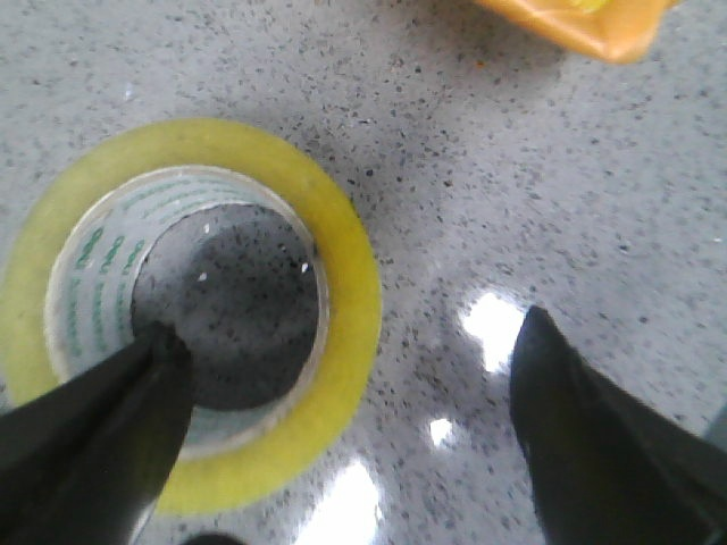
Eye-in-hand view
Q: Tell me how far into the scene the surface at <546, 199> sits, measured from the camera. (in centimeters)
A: 20.5 cm
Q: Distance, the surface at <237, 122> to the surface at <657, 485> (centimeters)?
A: 18.5 cm
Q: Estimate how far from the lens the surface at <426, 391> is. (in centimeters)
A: 20.0 cm
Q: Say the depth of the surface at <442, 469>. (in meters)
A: 0.197 m
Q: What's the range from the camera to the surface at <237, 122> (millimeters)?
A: 214 mm
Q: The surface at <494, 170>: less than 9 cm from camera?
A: No
